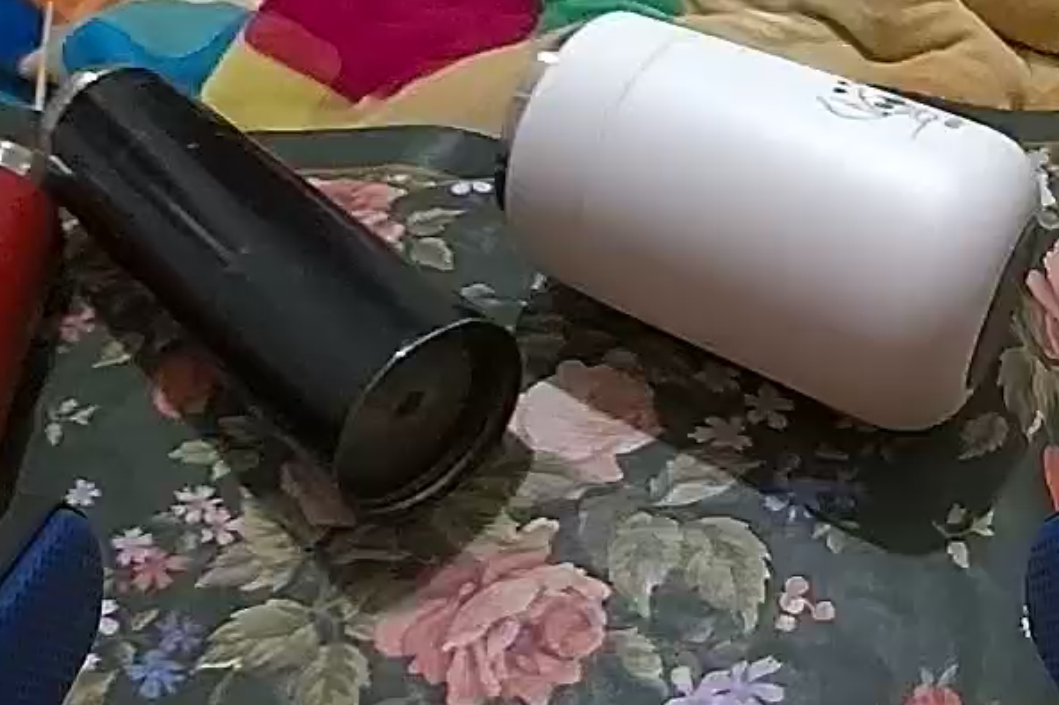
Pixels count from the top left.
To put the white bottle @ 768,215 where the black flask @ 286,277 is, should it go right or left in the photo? left
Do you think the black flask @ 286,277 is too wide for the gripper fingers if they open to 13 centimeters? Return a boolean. false
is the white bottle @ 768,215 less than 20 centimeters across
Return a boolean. true
